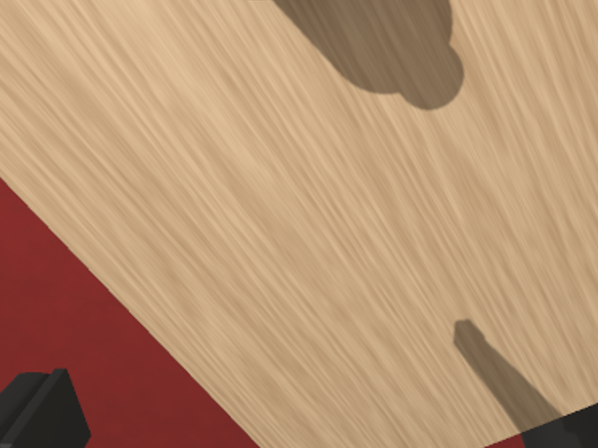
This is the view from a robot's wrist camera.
Range to pixel (158, 302) (millimetres)?
=> 340 millimetres
Is distance camera to pixel (108, 276) smaller than 700 millimetres? Return a boolean.
=> true
Estimate how far from the lens pixel (571, 197) is. (in millimetres)
=> 283 millimetres
What depth does the camera see pixel (173, 197) at (millimetres)?
=> 309 millimetres
Work out how far pixel (571, 197) is from pixel (108, 276). (in millimetres)
=> 266 millimetres
Range to pixel (455, 216) (millimetres)?
=> 295 millimetres
